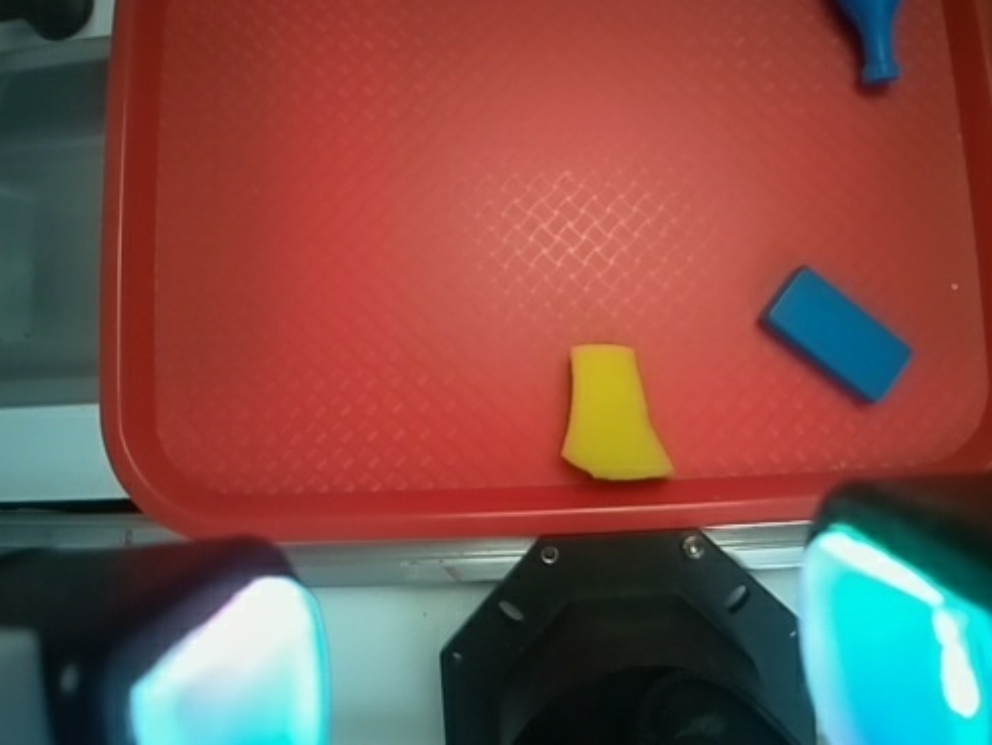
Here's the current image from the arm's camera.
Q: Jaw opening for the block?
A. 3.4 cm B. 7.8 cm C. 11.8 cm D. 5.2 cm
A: A
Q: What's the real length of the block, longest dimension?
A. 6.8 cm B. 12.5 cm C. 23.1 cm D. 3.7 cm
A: A
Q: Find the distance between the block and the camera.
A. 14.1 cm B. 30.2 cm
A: B
